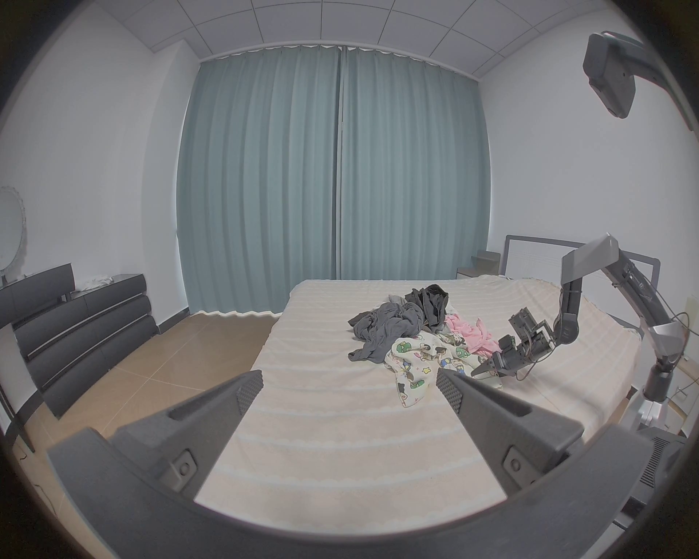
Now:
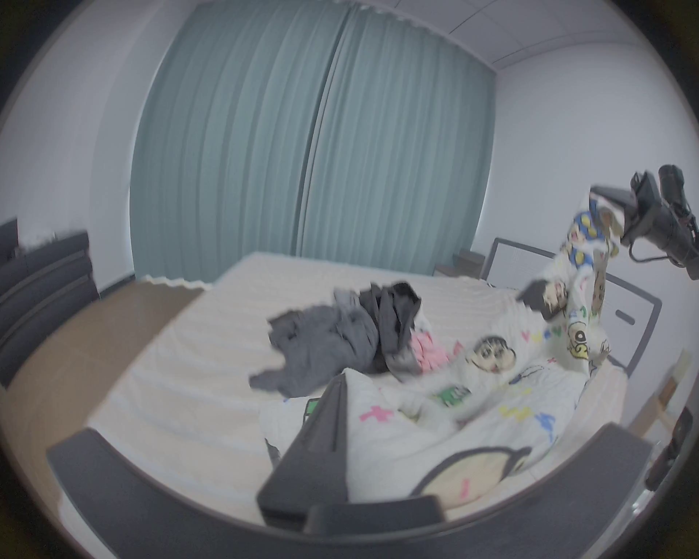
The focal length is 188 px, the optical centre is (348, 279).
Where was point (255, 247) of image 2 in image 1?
[300, 276]
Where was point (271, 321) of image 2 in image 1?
[350, 322]
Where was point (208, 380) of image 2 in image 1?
[321, 361]
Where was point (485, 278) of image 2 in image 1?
[503, 273]
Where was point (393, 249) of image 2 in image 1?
[418, 261]
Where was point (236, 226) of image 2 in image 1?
[282, 260]
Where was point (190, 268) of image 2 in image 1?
[242, 301]
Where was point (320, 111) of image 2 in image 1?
[339, 153]
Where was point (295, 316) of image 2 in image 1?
[369, 314]
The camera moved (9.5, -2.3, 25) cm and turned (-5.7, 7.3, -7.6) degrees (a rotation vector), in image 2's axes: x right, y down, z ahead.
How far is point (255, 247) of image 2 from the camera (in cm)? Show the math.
Match in image 1: (300, 276)
Lens distortion: too large to triangulate
Estimated depth ≈ 138.4 cm
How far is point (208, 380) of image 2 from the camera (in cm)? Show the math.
Match in image 1: (321, 361)
Lens distortion: too large to triangulate
Estimated depth ≈ 28.7 cm
